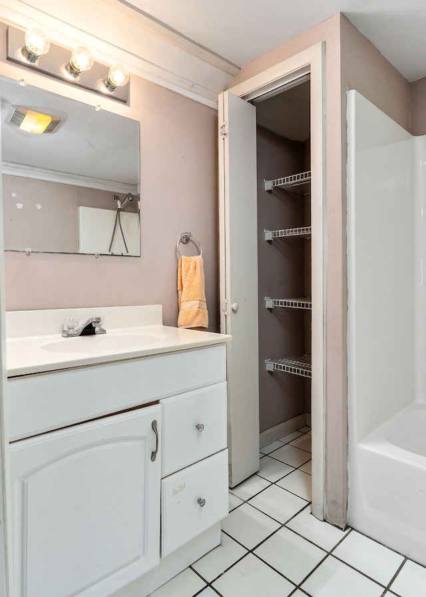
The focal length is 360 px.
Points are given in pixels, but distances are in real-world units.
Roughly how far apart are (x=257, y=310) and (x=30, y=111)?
1.39 metres

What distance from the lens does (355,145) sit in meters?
1.58

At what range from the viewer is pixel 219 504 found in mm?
1413

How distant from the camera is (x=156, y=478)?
1.21 m

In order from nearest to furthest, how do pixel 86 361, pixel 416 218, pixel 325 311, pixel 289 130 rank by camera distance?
pixel 86 361 → pixel 325 311 → pixel 416 218 → pixel 289 130

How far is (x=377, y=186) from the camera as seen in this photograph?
1746 millimetres

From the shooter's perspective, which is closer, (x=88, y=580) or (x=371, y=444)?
(x=88, y=580)

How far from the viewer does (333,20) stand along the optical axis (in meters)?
1.55

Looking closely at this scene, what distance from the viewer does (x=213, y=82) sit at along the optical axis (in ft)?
6.38

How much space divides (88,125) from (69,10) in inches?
16.0

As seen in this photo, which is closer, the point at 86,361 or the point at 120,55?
the point at 86,361

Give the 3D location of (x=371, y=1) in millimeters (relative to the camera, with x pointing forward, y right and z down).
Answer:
(1484, 648, -1216)

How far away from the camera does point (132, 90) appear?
1681 millimetres

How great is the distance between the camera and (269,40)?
1729 mm

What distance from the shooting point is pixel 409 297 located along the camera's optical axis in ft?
6.79

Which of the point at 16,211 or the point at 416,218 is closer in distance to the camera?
the point at 16,211

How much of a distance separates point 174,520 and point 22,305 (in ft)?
3.17

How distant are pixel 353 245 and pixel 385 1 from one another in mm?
999

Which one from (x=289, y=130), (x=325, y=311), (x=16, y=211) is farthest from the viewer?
(x=289, y=130)

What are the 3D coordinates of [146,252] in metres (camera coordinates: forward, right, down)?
(1.75, -0.32, -0.22)

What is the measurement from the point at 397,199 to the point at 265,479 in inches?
65.6

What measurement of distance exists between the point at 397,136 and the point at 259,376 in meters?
1.58

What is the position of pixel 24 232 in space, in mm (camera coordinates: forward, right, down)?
(1388, -720, -252)
